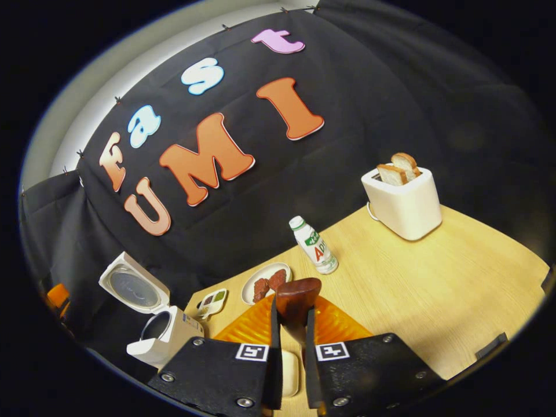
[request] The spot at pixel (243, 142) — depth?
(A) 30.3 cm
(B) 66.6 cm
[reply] (B) 66.6 cm
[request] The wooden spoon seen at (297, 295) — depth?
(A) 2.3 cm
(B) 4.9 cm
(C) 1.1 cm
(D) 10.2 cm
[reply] (D) 10.2 cm
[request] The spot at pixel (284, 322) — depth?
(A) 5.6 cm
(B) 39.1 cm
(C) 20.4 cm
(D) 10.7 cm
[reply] (D) 10.7 cm
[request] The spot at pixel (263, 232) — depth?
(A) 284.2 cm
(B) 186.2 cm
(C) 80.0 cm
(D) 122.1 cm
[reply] (C) 80.0 cm
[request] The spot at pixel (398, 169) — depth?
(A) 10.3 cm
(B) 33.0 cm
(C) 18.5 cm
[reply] (B) 33.0 cm
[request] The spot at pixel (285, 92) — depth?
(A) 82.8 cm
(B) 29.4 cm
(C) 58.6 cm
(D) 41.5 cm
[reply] (C) 58.6 cm
